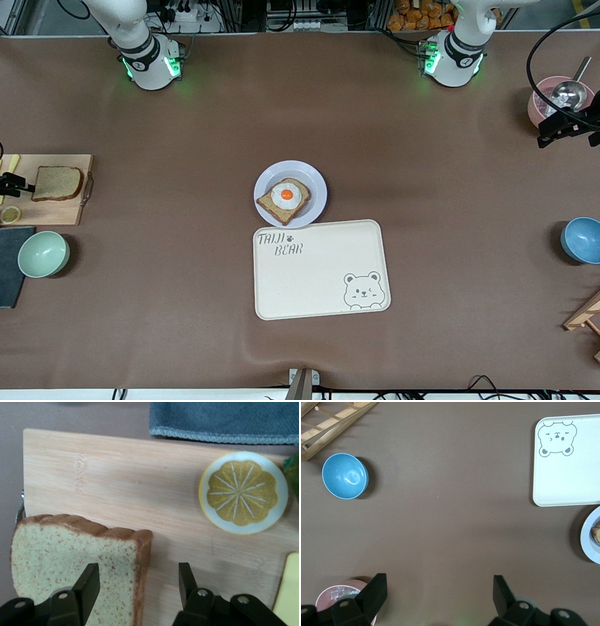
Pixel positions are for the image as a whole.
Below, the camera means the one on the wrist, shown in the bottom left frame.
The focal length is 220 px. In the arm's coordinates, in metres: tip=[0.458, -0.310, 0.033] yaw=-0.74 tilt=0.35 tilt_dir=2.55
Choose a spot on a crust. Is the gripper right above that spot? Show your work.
Crust: at (143, 570)
Going straight down, the gripper lands at: (144, 564)
Error right in the picture ≈ -0.002 m
Error up in the picture ≈ -0.008 m
Picture right, in the arm's axes = (cos(yaw), sin(yaw)) = (cos(-0.74), sin(-0.74)) = (0.738, -0.674)
Picture up, in the arm's axes = (-sin(yaw), cos(yaw)) = (0.674, 0.738)
Move = error right × picture right + error up × picture up = -0.002 × (0.738, -0.674) + (-0.008) × (0.674, 0.738) = (-0.007, -0.005) m
Goal = tip + move = (0.458, -0.310) + (-0.007, -0.005) = (0.451, -0.315) m
Distance to move = √((-0.007)² + (-0.005)²) = 0.009 m
Lined up (within 0.02 m)? 0.009 < 0.02, so yes
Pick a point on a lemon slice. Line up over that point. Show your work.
Lemon slice: at (243, 492)
Going straight down, the gripper lands at: (144, 564)
Error right in the picture ≈ 0.071 m
Error up in the picture ≈ 0.061 m
Picture right, in the arm's axes = (cos(yaw), sin(yaw)) = (cos(-0.74), sin(-0.74)) = (0.738, -0.674)
Picture up, in the arm's axes = (-sin(yaw), cos(yaw)) = (0.674, 0.738)
Move = error right × picture right + error up × picture up = 0.071 × (0.738, -0.674) + 0.061 × (0.674, 0.738) = (0.094, -0.003) m
Goal = tip + move = (0.458, -0.310) + (0.094, -0.003) = (0.552, -0.313) m
Distance to move = √(0.094² + (-0.003)²) = 0.094 m
Already lined up (within 0.02 m)? 0.094 ≥ 0.02, so no
